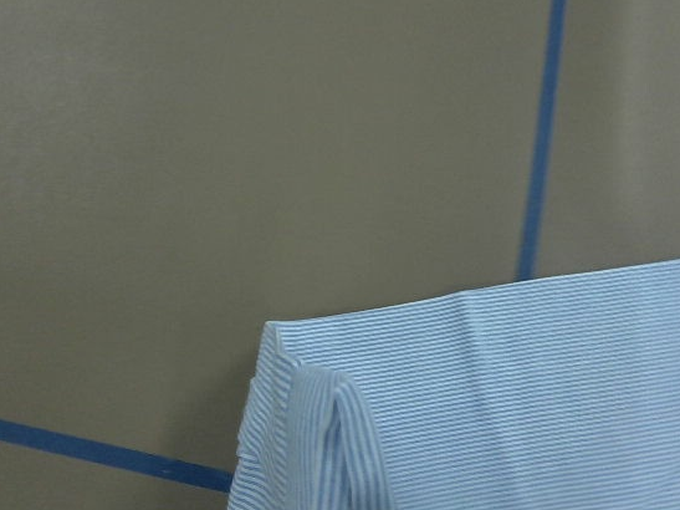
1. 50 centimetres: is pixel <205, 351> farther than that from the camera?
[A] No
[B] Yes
A
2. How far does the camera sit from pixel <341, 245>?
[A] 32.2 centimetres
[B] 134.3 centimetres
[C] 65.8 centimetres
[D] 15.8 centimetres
A
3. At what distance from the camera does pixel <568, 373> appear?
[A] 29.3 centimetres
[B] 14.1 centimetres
A
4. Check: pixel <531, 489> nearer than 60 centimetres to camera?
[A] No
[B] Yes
B
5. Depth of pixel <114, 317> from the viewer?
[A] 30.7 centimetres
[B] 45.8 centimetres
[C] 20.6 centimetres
A
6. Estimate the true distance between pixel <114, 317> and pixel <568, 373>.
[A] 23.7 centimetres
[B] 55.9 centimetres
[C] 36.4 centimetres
A
